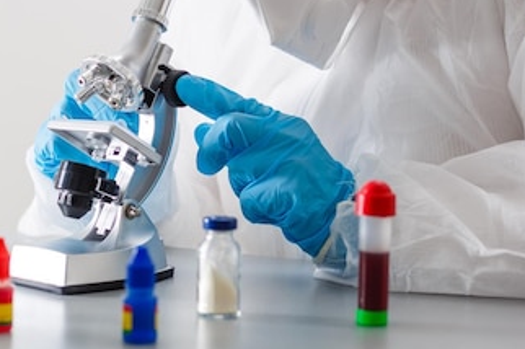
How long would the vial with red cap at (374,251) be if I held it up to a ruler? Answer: Approx. 0.08 m.
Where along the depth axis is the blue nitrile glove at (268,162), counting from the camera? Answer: Approx. 1.27 m.
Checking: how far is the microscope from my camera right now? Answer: Approx. 1.23 m.
